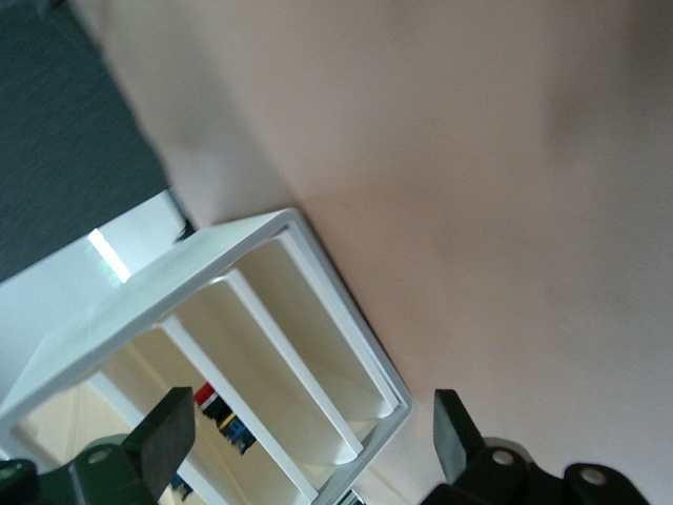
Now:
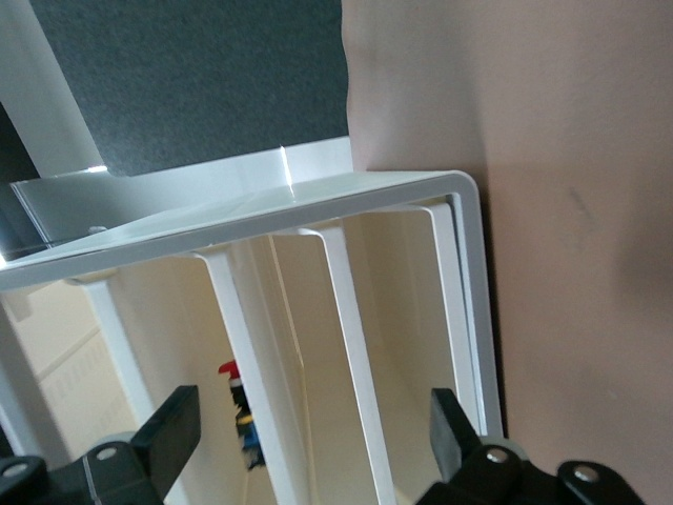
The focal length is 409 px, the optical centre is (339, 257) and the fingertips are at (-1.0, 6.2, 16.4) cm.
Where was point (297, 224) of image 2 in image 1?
[211, 277]
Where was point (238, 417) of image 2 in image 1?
[218, 424]
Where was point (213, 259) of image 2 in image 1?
[168, 321]
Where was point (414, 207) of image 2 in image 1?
[271, 238]
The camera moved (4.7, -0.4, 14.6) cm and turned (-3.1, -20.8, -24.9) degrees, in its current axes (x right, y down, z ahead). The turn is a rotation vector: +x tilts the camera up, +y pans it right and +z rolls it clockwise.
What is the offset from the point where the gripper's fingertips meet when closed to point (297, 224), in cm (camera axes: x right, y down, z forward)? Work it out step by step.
In image 1: (211, 277)
Lens distortion: small
Corrected for the turn = (211, 277) rotated by (3.1, 20.8, 24.9) degrees = (367, 233)
Parallax in x = 367 − 297 = 70 px
Pixels from centre = 367 − 339 = 28 px
Depth = (focal length × move right − pixels from centre × move ahead) ÷ parallax = (409 × 4.7 − 28 × 14.6) ÷ 70 = (1922.3 − 408.8) ÷ 70 = 1513.5 ÷ 70 = 21.6 cm
Right of the camera = (x − centre x) × depth ÷ focal length = (297 − 339) × 21.6 ÷ 409 = -2.2 cm
Down from the camera = (y − centre y) × depth ÷ focal length = (224 − 257) × 21.6 ÷ 409 = -1.7 cm
From the fingertips = (right, down, depth) − fingertips = (-2.2, -1.7, 21.6) − (-1.0, 6.2, 16.4) = (-1.2, -7.9, 5.2) cm
Between the fingers? no
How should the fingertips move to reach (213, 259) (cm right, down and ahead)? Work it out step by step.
In image 1: (168, 321)
Lens distortion: small
Corrected for the turn = (168, 321) rotated by (3.1, 20.8, 24.9) degrees = (316, 254)
Parallax in x = 316 − 213 = 103 px
Pixels from centre = 316 − 339 = -23 px
Depth = (focal length × move right − pixels from centre × move ahead) ÷ parallax = (409 × 4.7 − (-23) × 14.6) ÷ 103 = (1922.3 − (-335.8)) ÷ 103 = 2258.1 ÷ 103 = 21.9 cm
Right of the camera = (x − centre x) × depth ÷ focal length = (213 − 339) × 21.9 ÷ 409 = -6.7 cm
Down from the camera = (y − centre y) × depth ÷ focal length = (259 − 257) × 21.9 ÷ 409 = 0.1 cm
From the fingertips = (right, down, depth) − fingertips = (-6.7, 0.1, 21.9) − (-1.0, 6.2, 16.4) = (-5.7, -6.1, 5.5) cm
Between the fingers? no
